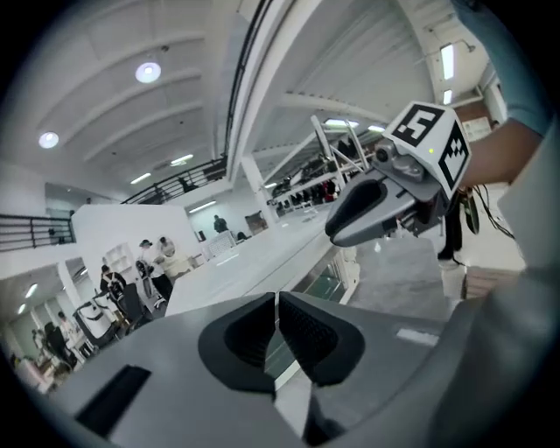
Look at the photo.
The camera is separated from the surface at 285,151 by 3.63 m.
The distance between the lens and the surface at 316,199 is 2.35 m.
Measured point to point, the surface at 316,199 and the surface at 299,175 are 0.87 m apart.
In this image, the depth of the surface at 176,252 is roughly 2.81 m.
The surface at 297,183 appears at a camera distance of 1.65 m.
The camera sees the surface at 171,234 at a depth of 2.79 m.
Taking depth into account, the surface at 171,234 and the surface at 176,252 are 0.48 m apart.
